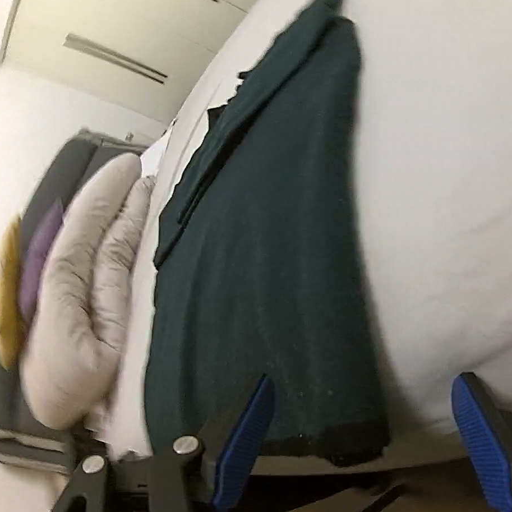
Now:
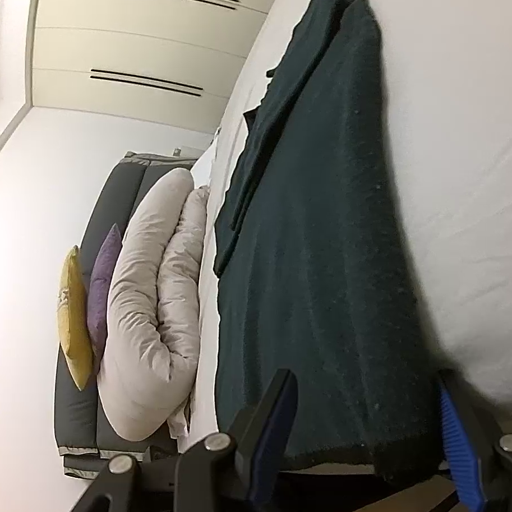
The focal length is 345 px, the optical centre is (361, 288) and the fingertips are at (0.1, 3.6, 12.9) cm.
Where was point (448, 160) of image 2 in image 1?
[409, 186]
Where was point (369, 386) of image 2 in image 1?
[322, 376]
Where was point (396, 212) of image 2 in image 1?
[355, 226]
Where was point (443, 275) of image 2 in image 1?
[393, 285]
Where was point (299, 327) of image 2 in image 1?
[243, 323]
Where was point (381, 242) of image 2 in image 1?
[339, 251]
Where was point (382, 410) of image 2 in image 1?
[335, 397]
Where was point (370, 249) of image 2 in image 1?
[329, 257]
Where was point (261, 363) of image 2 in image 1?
[198, 357]
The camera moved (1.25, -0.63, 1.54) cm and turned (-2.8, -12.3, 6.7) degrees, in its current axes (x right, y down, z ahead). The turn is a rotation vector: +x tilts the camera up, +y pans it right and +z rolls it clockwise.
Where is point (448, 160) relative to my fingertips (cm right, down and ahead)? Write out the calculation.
In image 1: (409, 186)
Lens distortion: too large to triangulate
Depth by eye: about 12.0 cm
Right of the camera: about 3.3 cm
Down from the camera: about -4.8 cm
From the fingertips = (right, down, depth) - fingertips = (3.3, -4.8, 12.0) - (0.1, 3.6, 12.9) = (3.2, -8.4, -0.9) cm
Between the fingers? no
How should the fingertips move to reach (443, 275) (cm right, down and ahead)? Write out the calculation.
In image 1: (393, 285)
Lens distortion: too large to triangulate
Depth by eye: about 11.7 cm
Right of the camera = (x - centre x) * depth / focal length = (443 - 361) * 11.7 / 345 = 2.8 cm
Down from the camera = (y - centre y) * depth / focal length = (275 - 288) * 11.7 / 345 = -0.4 cm
From the fingertips = (right, down, depth) - fingertips = (2.8, -0.4, 11.7) - (0.1, 3.6, 12.9) = (2.7, -4.0, -1.2) cm
Between the fingers? no
